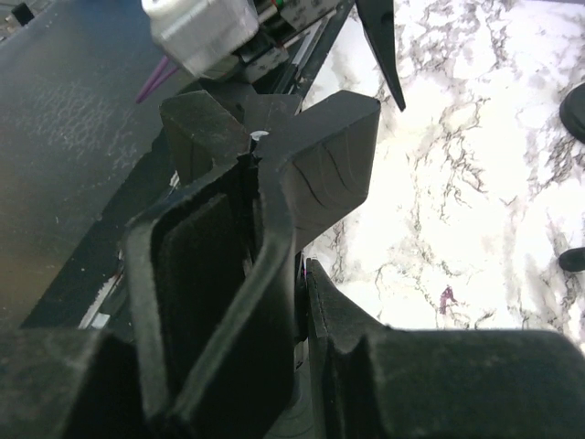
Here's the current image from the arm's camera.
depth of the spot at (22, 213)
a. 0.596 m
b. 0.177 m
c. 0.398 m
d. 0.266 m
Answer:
c. 0.398 m
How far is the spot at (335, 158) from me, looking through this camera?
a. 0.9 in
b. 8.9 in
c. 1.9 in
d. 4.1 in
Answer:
d. 4.1 in
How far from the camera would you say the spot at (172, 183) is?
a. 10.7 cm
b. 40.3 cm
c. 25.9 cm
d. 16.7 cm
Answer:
b. 40.3 cm
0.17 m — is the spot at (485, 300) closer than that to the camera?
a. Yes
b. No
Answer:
b. No
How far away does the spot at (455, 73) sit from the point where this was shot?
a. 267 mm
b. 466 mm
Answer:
b. 466 mm
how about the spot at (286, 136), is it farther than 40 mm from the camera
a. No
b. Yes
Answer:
b. Yes
